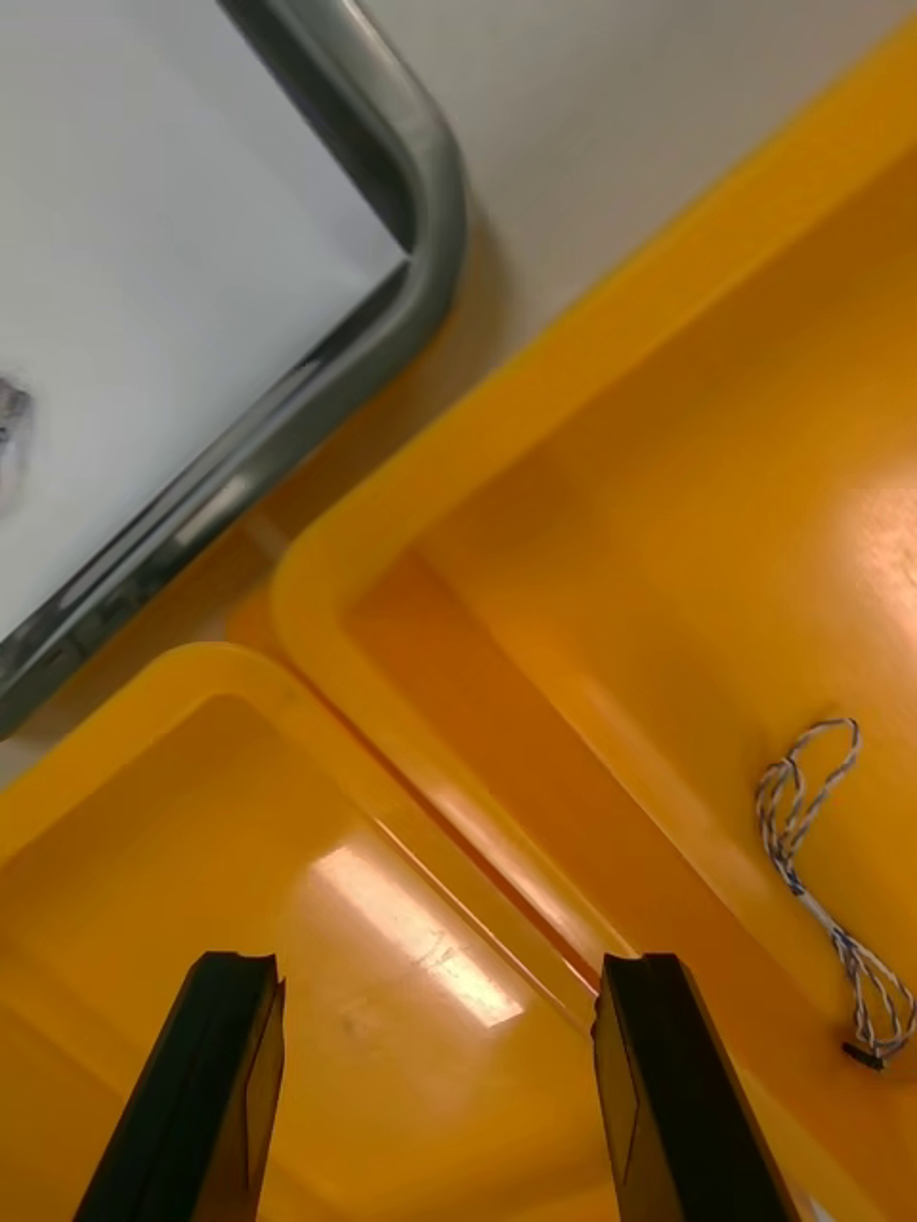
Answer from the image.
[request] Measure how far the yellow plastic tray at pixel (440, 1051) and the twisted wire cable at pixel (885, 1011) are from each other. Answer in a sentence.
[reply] They're about 179mm apart.
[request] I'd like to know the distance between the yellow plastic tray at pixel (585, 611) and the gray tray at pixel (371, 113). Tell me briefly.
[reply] ~146mm
